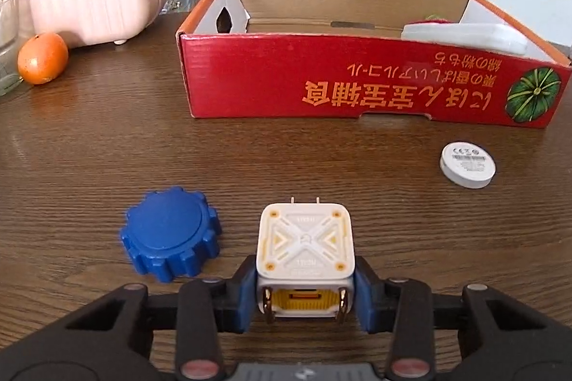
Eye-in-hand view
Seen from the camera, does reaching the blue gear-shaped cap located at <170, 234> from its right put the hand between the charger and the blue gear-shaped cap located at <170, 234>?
yes
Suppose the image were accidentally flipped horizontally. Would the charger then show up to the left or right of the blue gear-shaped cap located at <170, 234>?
left
